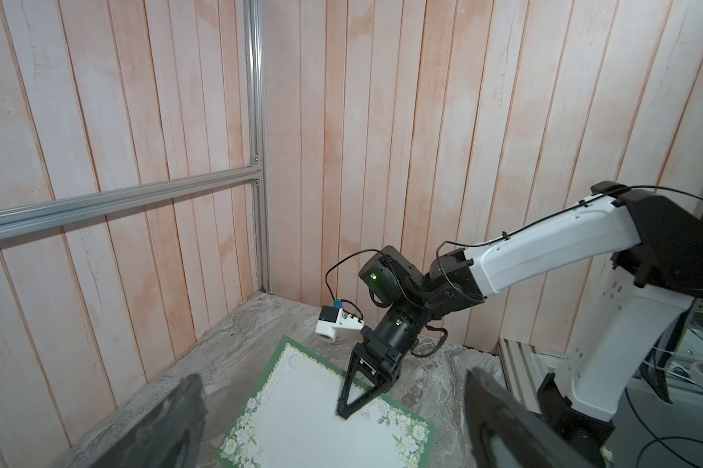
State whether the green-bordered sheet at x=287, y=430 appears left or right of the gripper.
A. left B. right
A.

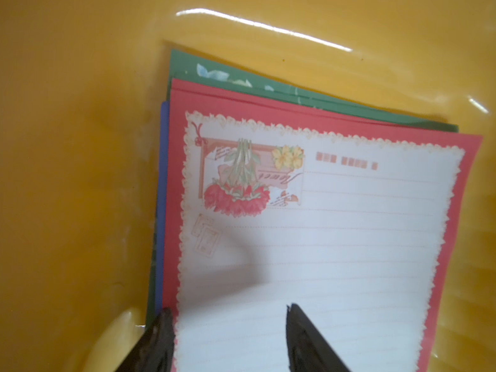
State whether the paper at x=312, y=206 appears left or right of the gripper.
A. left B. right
B.

